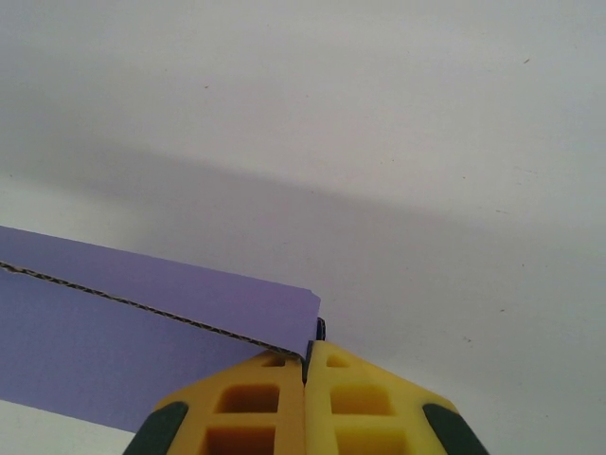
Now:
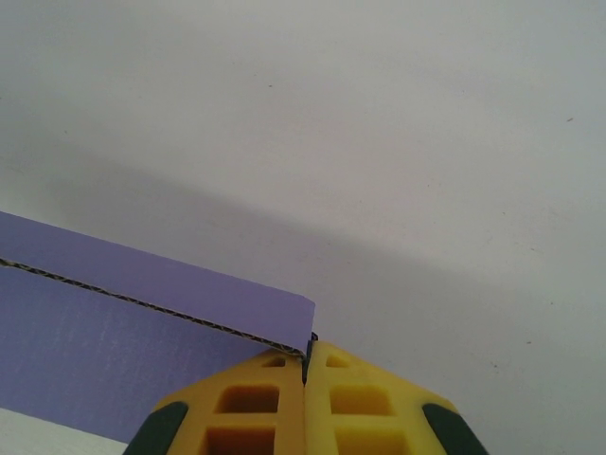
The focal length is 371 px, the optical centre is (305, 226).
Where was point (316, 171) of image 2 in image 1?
[263, 169]
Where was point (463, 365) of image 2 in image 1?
[436, 345]
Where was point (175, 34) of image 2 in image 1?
[103, 51]
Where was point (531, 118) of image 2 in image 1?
[484, 66]
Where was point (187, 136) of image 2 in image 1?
[130, 158]
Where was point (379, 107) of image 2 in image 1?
[320, 87]
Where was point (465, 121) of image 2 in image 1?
[413, 85]
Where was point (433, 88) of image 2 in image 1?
[375, 55]
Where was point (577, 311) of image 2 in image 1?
[550, 268]
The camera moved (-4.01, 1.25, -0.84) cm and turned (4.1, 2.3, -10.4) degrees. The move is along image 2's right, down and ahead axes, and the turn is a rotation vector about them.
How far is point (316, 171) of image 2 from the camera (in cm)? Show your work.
Match in image 1: (263, 169)
Lens distortion: small
With the camera's turn undone = (263, 169) rotated by (-4.1, -2.3, 10.4) degrees = (257, 188)
Parallax in x = 257 - 316 = -59 px
Pixels from centre = 257 - 305 = -48 px
Depth = (focal length * move right - pixels from centre * move ahead) / parallax = (371 * (-4.01) - (-48) * (-0.84)) / (-59) = (-1487.71 - 40.32) / (-59) = -1528.03 / (-59) = 25.9 cm
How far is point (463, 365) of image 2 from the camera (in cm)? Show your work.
Match in image 1: (436, 345)
Lens distortion: small
With the camera's turn undone = (436, 345) rotated by (-4.1, -2.3, 10.4) degrees = (397, 394)
Parallax in x = 397 - 463 = -66 px
Pixels from centre = 397 - 305 = 92 px
Depth = (focal length * move right - pixels from centre * move ahead) / parallax = (371 * (-4.01) - 92 * (-0.84)) / (-66) = (-1487.71 - (-77.28)) / (-66) = -1410.43 / (-66) = 21.4 cm
